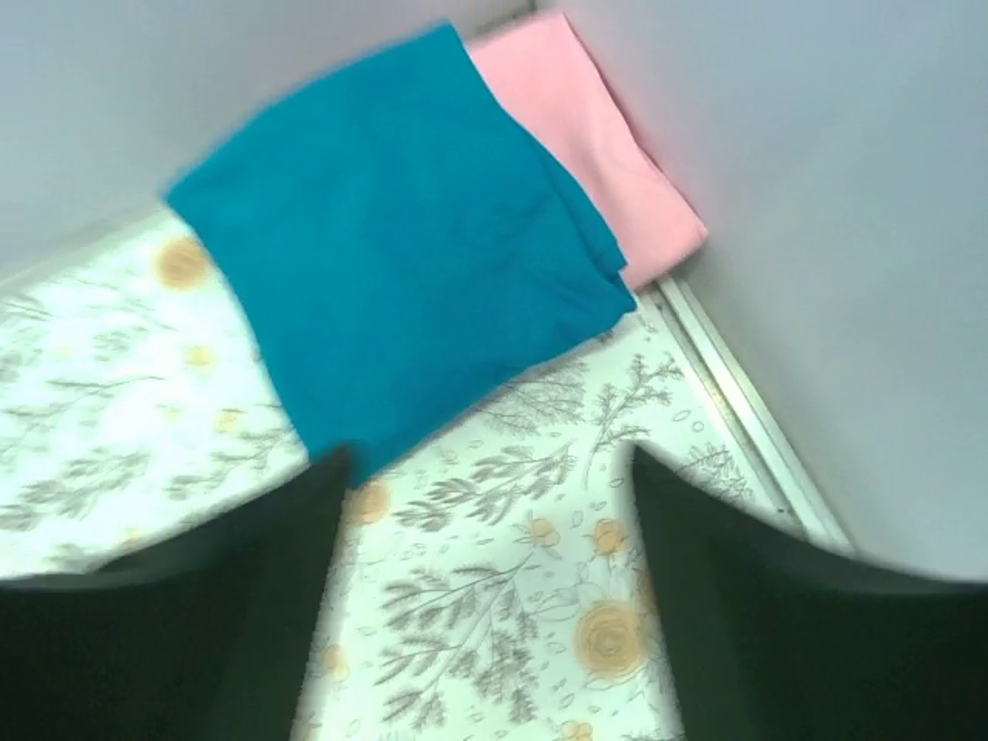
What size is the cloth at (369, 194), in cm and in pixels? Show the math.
Real span ≈ 20.1 cm
Opposite edges: (303, 87), (489, 391)
Apparent span = √((489 − 303)² + (391 − 87)²) = 356 px
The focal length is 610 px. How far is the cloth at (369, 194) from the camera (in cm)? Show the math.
Depth = focal length × real span / apparent span = 610 × 20.1 / 356 = 34.4 cm
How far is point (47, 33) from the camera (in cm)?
29.4
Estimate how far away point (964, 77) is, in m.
0.170
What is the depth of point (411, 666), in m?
0.337
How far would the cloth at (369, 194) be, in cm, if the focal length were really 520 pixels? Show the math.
Depth = focal length × real span / apparent span = 520 × 20.1 / 356 = 29.4 cm
